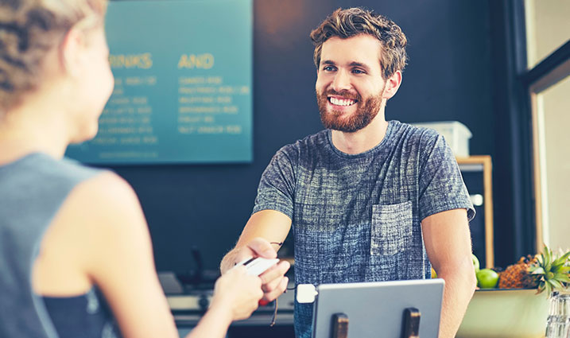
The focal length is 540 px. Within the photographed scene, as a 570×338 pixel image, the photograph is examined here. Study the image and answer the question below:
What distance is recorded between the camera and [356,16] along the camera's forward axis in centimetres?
165

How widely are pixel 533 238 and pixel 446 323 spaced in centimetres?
173

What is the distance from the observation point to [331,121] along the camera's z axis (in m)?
1.61

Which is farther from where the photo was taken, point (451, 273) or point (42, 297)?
point (451, 273)

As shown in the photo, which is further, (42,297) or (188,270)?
(188,270)

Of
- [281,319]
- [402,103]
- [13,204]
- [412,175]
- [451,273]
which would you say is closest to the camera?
[13,204]

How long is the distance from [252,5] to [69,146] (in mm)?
1349

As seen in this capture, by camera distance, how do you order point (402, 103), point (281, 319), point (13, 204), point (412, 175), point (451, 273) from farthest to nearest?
point (402, 103)
point (281, 319)
point (412, 175)
point (451, 273)
point (13, 204)

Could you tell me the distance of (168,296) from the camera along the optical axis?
2.62 meters

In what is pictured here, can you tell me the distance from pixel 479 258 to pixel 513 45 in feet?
3.67

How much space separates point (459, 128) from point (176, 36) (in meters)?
1.68

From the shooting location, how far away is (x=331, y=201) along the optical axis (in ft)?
5.23

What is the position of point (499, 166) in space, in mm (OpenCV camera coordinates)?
(1149, -13, 2885)

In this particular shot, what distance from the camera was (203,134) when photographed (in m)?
3.09

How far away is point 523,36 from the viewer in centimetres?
281

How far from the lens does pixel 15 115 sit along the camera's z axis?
65 cm

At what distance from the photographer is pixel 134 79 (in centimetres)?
315

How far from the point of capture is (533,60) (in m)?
2.74

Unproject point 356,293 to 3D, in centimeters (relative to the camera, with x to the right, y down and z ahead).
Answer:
(12, 21, 92)

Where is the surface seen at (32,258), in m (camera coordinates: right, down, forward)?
(-0.27, 0.10, 0.59)

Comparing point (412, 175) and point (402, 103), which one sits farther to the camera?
point (402, 103)

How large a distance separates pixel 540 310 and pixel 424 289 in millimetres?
520

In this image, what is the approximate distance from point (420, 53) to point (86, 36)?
263cm
